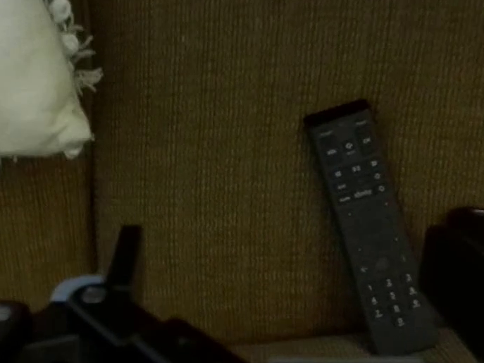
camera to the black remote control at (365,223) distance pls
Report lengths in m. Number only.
0.359
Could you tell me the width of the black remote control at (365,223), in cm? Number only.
4.5
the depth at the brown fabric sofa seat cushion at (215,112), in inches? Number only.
14.9
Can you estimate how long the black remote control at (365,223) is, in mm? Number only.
179
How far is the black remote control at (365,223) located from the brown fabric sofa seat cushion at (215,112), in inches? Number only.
5.2
